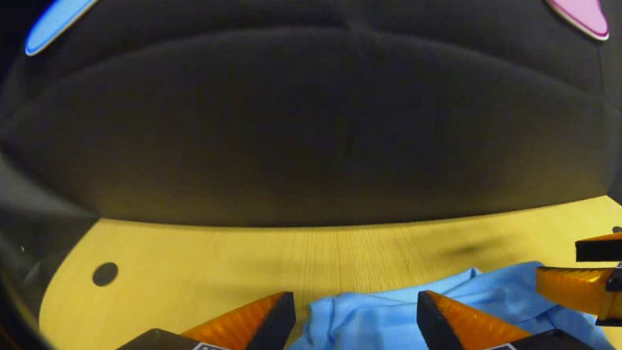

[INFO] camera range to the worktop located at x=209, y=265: 0.267 m
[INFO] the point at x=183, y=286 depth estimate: 0.238 m
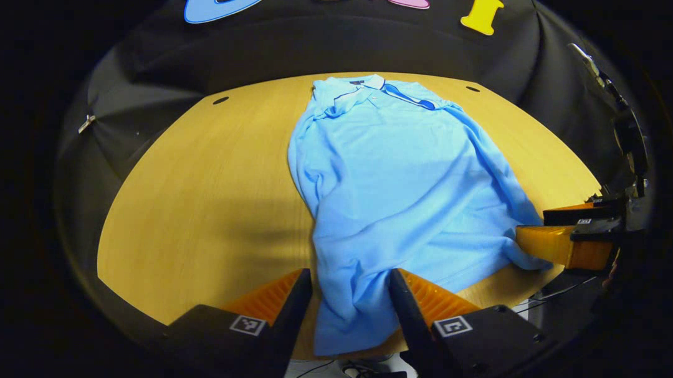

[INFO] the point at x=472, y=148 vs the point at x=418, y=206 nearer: the point at x=418, y=206
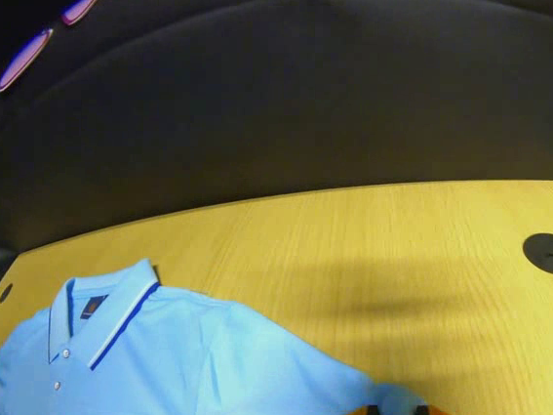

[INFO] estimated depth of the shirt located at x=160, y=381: 0.167 m
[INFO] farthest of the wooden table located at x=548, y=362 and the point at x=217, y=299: the point at x=217, y=299
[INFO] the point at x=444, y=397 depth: 0.100 m
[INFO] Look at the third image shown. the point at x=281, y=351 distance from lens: 0.161 m
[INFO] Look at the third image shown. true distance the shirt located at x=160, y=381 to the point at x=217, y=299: 0.080 m
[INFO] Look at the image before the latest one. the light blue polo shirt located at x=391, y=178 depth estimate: 0.205 m
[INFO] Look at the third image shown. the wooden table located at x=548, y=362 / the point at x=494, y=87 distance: 0.241 m
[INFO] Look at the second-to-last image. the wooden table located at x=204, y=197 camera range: 0.205 m
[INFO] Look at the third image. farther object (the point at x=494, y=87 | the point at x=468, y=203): the point at x=468, y=203
